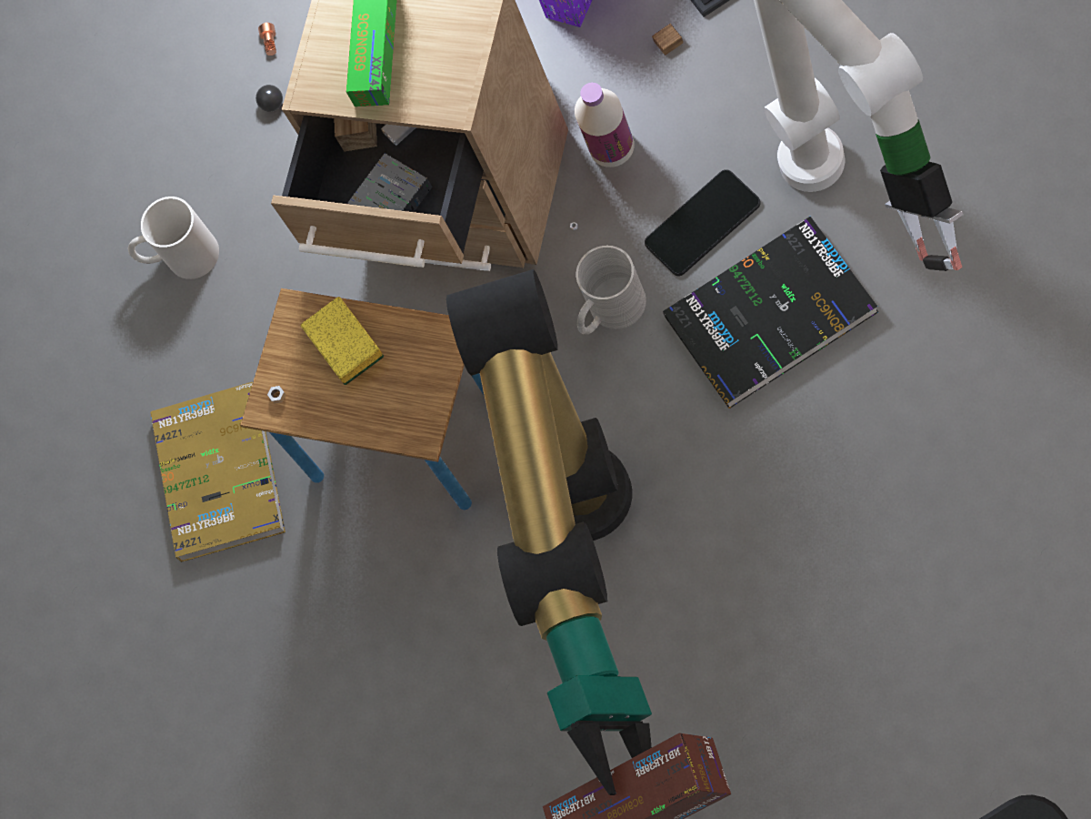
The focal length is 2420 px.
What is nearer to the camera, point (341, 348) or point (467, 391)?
point (341, 348)

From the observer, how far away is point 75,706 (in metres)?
3.33

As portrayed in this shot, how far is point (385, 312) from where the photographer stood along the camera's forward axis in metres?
3.16

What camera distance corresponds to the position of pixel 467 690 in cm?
322.3

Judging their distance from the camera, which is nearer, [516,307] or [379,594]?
[516,307]

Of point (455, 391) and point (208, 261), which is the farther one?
point (208, 261)

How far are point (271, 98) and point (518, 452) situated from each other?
93.6cm

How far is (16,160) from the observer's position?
3649mm

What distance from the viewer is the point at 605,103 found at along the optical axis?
10.912 feet

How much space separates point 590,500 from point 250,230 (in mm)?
701

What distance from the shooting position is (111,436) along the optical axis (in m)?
3.46

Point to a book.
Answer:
[215, 474]

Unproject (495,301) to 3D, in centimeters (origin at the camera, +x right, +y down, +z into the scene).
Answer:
(-5.9, -12.6, 284.7)

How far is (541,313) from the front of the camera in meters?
2.84

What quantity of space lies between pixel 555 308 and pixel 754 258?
286 millimetres

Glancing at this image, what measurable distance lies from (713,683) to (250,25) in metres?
1.25

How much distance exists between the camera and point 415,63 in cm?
308.4

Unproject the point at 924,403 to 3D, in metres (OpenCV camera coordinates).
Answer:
(0.506, -0.008, 3.237)
